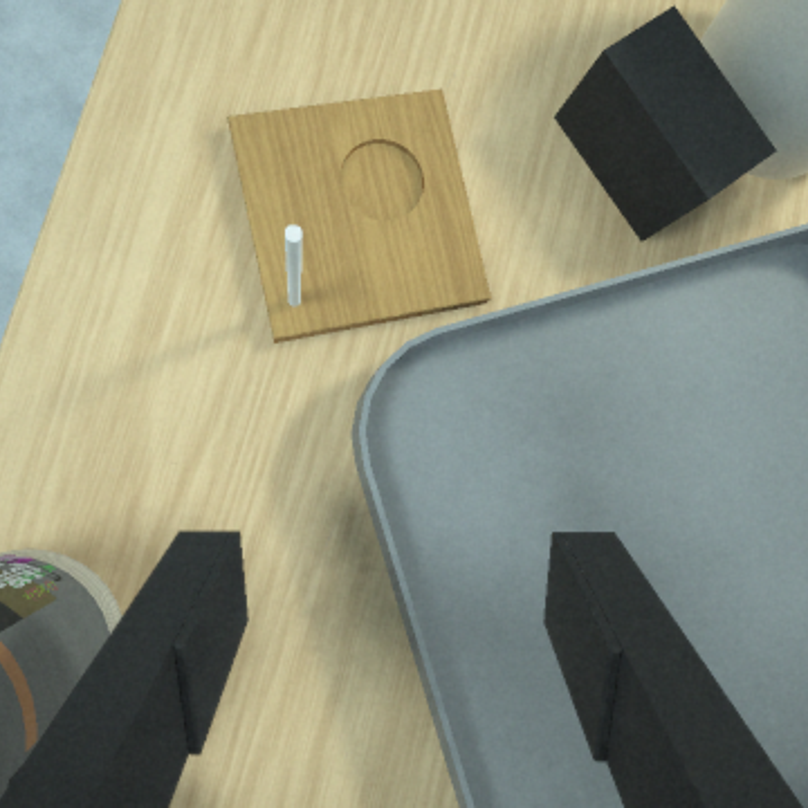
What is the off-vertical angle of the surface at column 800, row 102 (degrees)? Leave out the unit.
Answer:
8
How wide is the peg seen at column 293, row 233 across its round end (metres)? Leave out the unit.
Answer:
0.004
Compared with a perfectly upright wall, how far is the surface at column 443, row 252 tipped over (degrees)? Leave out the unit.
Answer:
90
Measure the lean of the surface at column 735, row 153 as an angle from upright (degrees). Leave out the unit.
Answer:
90
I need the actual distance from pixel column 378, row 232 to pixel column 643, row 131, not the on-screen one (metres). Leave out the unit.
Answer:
0.100
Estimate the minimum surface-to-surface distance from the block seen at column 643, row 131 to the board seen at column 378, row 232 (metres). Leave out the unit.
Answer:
0.047
